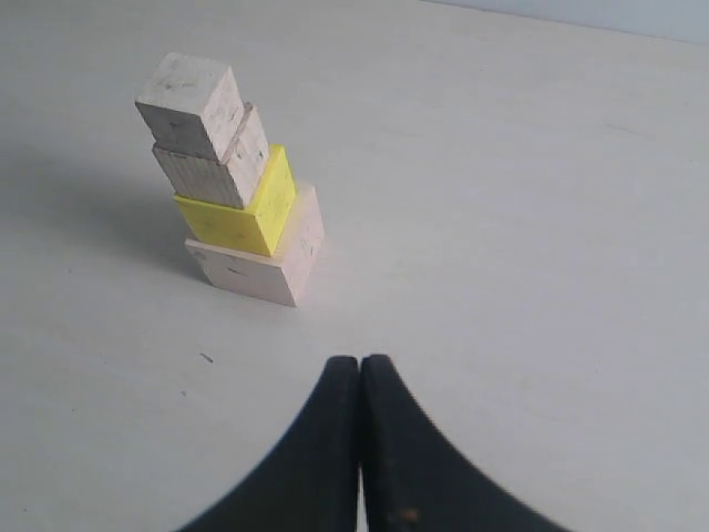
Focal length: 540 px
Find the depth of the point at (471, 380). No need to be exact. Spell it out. Forty-three centimetres
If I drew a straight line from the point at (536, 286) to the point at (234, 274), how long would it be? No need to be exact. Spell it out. Twenty-five centimetres
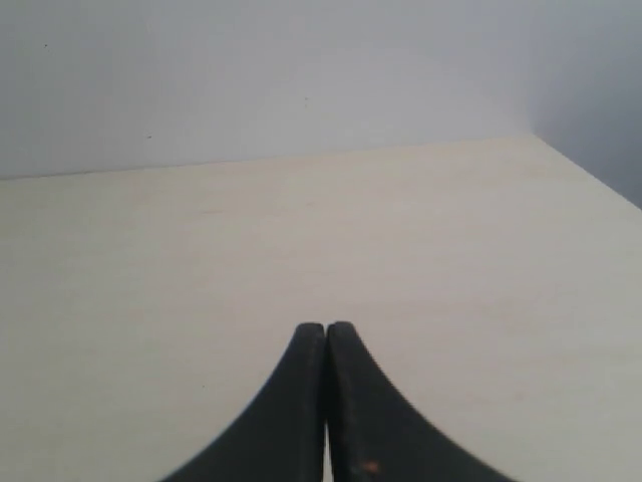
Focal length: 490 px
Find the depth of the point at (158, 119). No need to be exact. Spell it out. Sixty-three centimetres
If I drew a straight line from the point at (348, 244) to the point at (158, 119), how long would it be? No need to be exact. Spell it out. Thirty-one centimetres
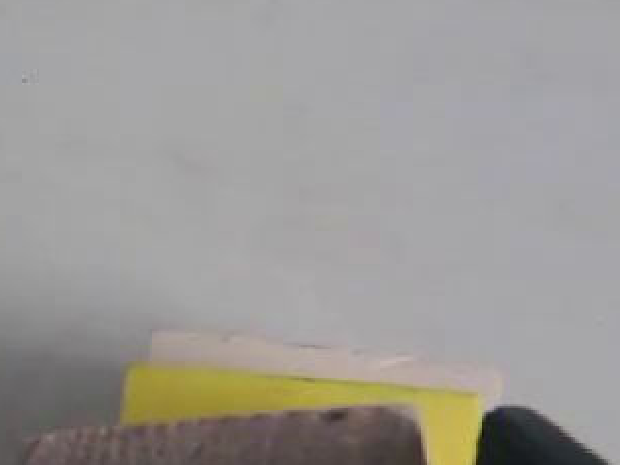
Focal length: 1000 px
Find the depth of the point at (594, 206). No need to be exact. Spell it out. Thirty-two centimetres
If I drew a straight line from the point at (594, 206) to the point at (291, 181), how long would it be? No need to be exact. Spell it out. Nine centimetres
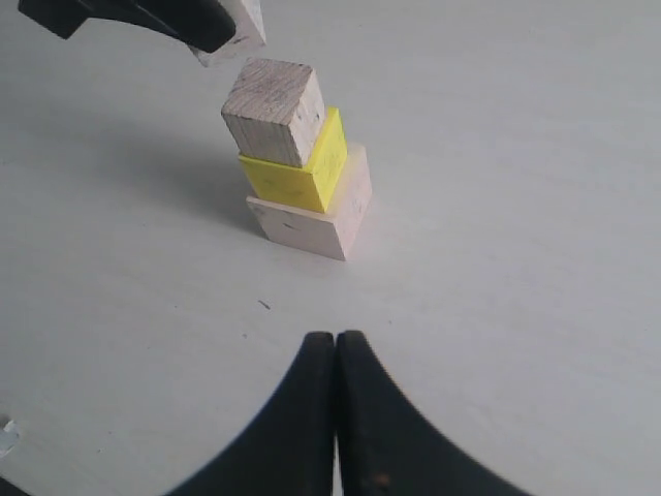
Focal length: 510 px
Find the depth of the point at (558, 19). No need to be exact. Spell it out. Fifty-six centimetres
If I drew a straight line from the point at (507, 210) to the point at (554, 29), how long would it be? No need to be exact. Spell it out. Twenty-three centimetres
